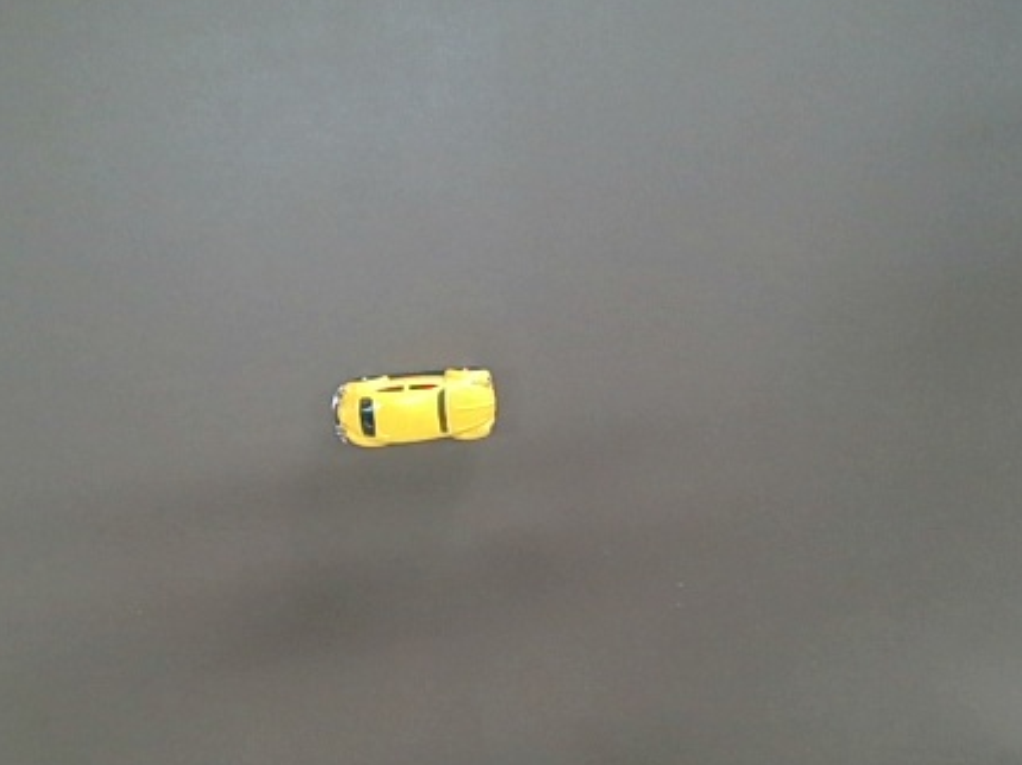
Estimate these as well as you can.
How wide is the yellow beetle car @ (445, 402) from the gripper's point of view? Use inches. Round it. 2
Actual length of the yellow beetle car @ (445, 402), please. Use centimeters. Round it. 11
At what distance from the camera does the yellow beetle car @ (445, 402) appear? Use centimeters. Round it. 60
